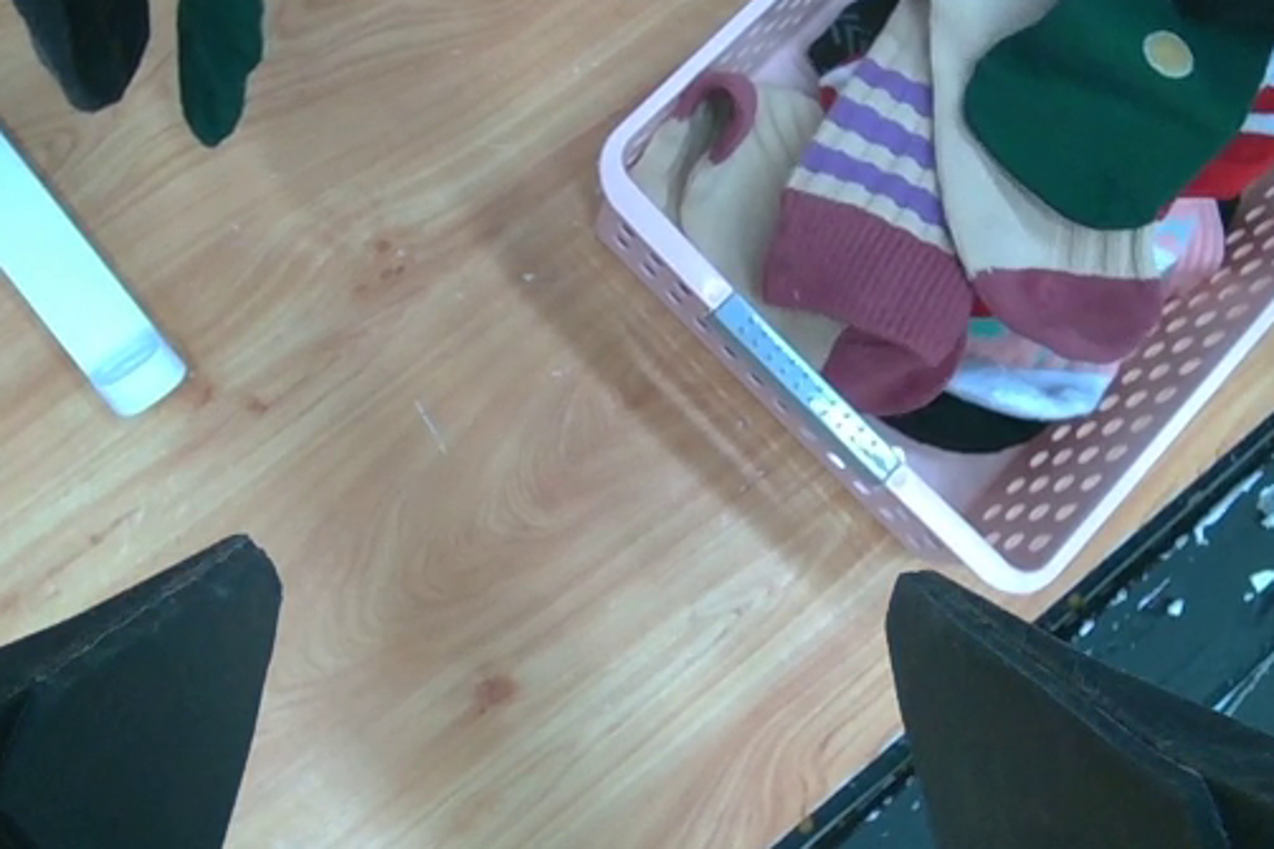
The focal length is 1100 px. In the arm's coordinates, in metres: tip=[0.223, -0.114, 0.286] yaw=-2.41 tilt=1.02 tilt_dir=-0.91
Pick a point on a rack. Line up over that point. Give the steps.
Rack: pixel (3, 201)
Where the gripper would land: (487, 587)
Offset right in the image ≈ -0.179 m
Offset up in the image ≈ 0.131 m
Image right, in the arm's axes = (cos(yaw), sin(yaw)) = (cos(-2.41), sin(-2.41)) = (-0.744, -0.668)
Image up, in the arm's axes = (-sin(yaw), cos(yaw)) = (0.668, -0.744)
Move = offset right · image right + offset up · image up = -0.179 · (-0.744, -0.668) + 0.131 · (0.668, -0.744) = (0.221, 0.022) m
Goal = tip + move = (0.223, -0.114) + (0.221, 0.022) = (0.444, -0.092) m
Length of the move = √(0.221² + 0.022²) = 0.222 m
Already lined up (within 0.02 m)? 0.222 ≥ 0.02, so no
